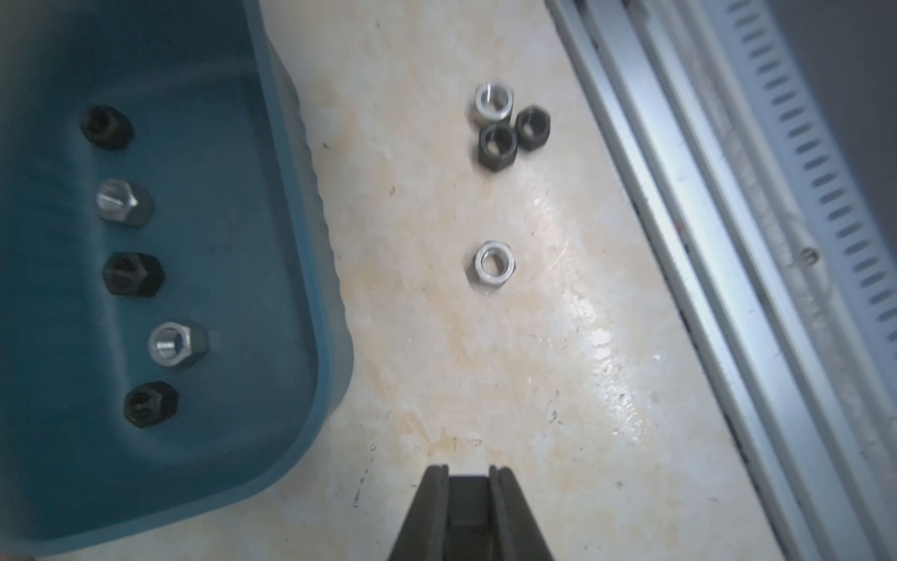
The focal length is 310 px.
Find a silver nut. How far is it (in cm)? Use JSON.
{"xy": [493, 248], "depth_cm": 18.6}
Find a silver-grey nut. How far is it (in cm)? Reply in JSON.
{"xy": [179, 341], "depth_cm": 18.2}
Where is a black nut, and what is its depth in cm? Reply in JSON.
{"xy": [132, 271], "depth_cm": 18.0}
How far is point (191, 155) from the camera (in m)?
0.196
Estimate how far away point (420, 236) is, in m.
0.195
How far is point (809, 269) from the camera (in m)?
0.195
